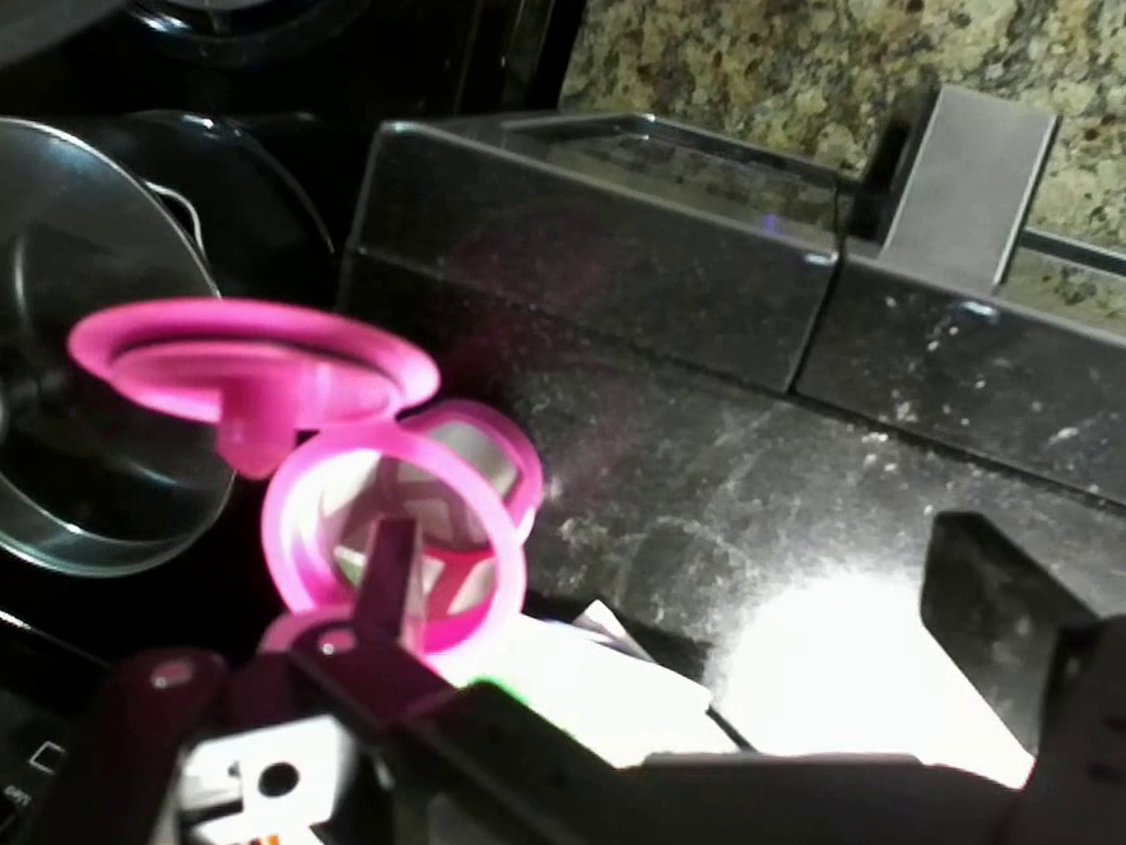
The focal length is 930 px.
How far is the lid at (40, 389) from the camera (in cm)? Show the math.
Real size ≈ 20.0 cm
Endpoints: (19, 122), (55, 569)
Apparent size = √((55 - 19)² + (569 - 122)²) = 448 px
Depth = focal length × real size / apparent size = 930 × 20.0 / 448 = 41.5 cm
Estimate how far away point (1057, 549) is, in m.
0.177
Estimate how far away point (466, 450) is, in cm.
18.5
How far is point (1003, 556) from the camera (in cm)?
14.0
